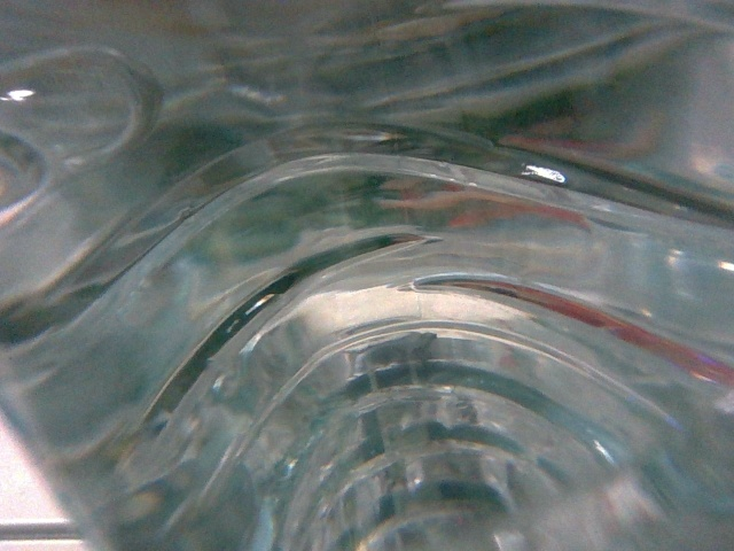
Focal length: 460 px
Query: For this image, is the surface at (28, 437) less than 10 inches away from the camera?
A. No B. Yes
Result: B
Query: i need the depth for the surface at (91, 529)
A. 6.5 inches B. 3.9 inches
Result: A
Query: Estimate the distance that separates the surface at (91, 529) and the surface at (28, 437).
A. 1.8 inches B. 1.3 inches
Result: A
